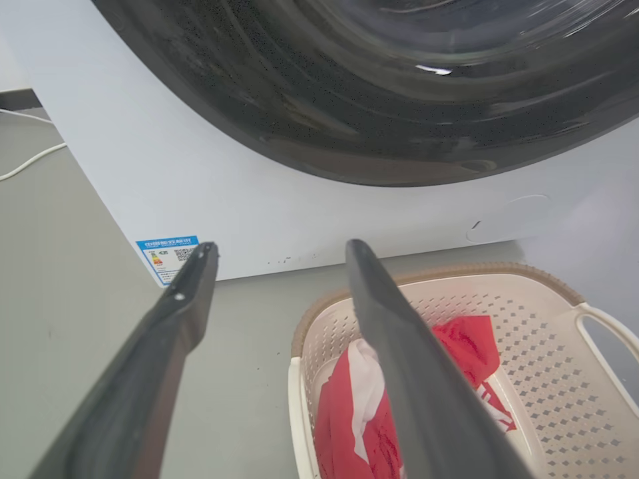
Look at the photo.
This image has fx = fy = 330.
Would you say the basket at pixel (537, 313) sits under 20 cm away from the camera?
no
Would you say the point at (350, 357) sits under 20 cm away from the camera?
no
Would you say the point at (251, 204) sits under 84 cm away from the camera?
yes
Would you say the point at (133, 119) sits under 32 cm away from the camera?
yes
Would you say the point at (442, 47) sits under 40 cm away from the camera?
yes
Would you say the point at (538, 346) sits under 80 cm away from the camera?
yes
